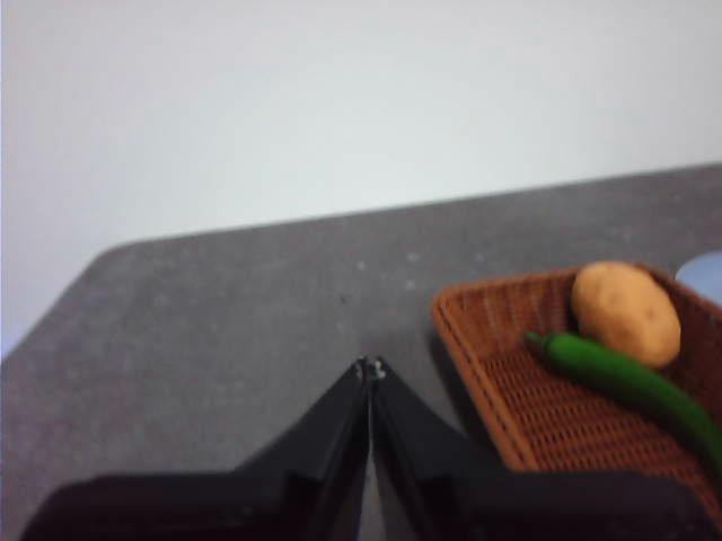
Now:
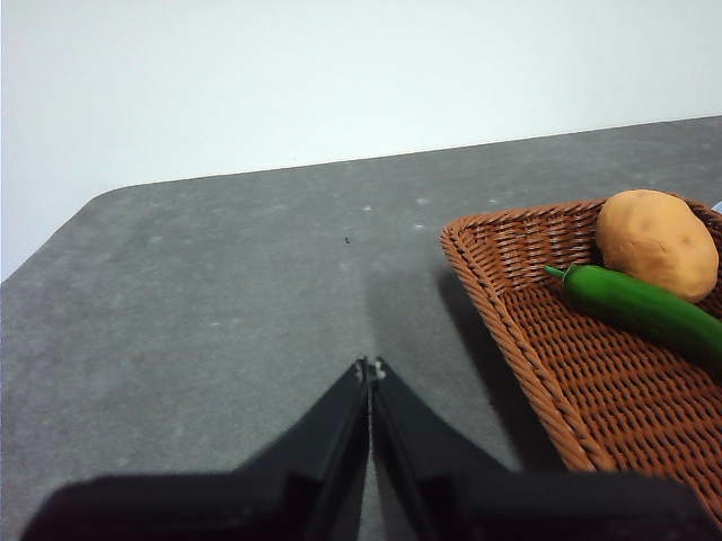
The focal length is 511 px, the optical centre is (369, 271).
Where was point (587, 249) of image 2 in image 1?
[563, 316]
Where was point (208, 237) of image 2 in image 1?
[211, 296]
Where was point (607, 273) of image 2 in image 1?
[581, 341]
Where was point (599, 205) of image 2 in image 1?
[573, 275]
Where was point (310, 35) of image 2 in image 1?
[306, 102]
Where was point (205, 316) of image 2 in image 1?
[212, 379]
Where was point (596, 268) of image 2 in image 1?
[571, 336]
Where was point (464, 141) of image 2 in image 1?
[451, 194]
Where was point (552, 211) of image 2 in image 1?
[531, 279]
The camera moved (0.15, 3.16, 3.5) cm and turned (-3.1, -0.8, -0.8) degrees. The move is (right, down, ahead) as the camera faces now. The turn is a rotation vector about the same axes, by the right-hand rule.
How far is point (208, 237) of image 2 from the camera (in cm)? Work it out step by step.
Same point in image 1: (211, 296)
Lens distortion: small
With the camera's turn undone = (211, 296) rotated by (3.1, 0.8, 0.8) degrees = (219, 266)
Disparity in y = 266 - 237 = 29 px
Pixels from centre = 266 - 271 = -5 px
Depth = (focal length · move down - pixels from centre · move ahead) / disparity = (511 · 3.16 - (-5) · 3.5) / 29 = (1614.76 - (-17.5)) / 29 = 1632.26 / 29 = 56.3 cm
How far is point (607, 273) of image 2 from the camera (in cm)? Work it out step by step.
Same point in image 1: (581, 341)
Lens distortion: small
With the camera's turn undone = (581, 341) rotated by (3.1, 0.8, 0.8) degrees = (587, 316)
Disparity in y = 316 - 273 = 43 px
Pixels from centre = 316 - 271 = 45 px
Depth = (focal length · move down - pixels from centre · move ahead) / disparity = (511 · 3.16 - 45 · 3.5) / 43 = (1614.76 - 157.5) / 43 = 1457.26 / 43 = 33.9 cm
